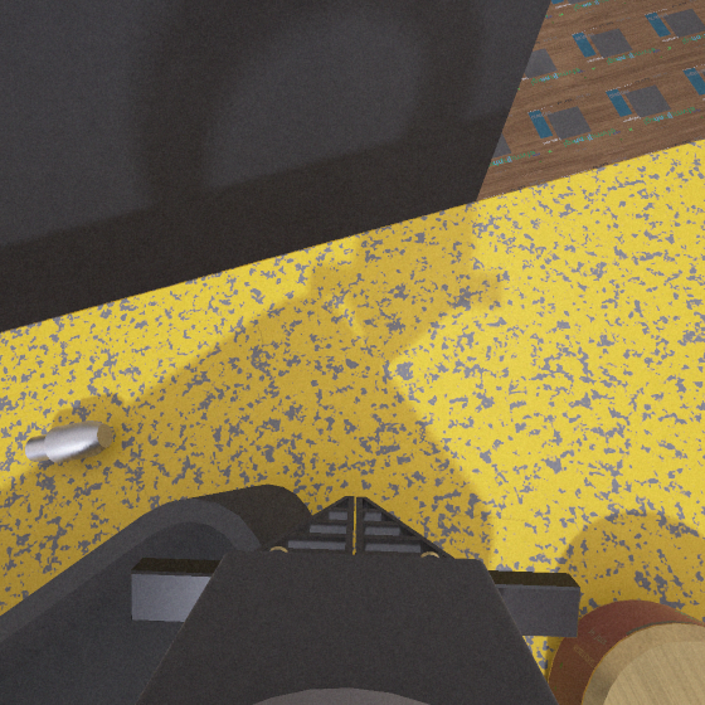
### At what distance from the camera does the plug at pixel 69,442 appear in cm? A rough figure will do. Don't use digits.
nineteen centimetres

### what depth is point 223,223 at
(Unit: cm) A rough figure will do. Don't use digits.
sixty-one centimetres

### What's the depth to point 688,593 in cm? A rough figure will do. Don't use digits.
seventeen centimetres

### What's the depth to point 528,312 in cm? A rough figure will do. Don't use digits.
twenty-one centimetres

